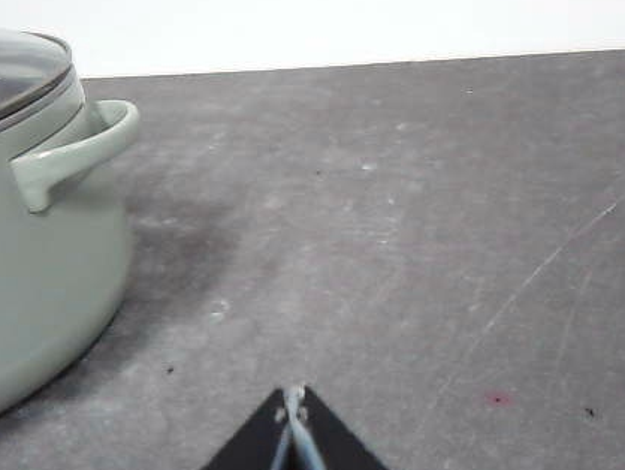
Operator: which one closer to camera, the point at (144,365) or the point at (556,39)?
Robot: The point at (144,365)
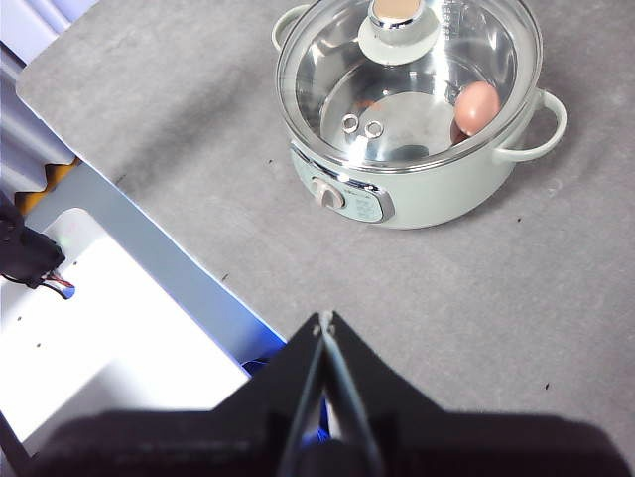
Operator: which one closer to camera, the point at (620,330) or the point at (43,259)?
Robot: The point at (620,330)
